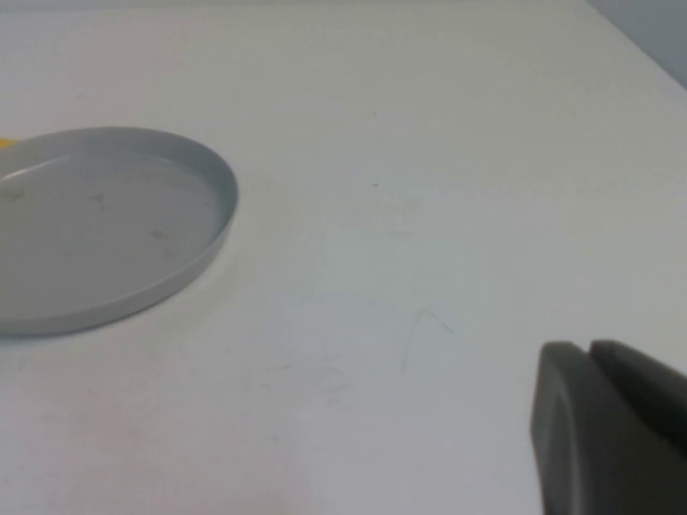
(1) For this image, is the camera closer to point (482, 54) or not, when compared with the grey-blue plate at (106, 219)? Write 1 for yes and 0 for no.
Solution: 0
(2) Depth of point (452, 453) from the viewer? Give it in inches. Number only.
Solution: 10.7
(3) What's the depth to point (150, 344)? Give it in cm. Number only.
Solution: 31.9
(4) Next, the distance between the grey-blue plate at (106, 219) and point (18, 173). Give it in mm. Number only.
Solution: 87
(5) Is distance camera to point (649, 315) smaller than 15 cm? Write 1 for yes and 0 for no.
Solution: 0
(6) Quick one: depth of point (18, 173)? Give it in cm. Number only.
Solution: 43.9
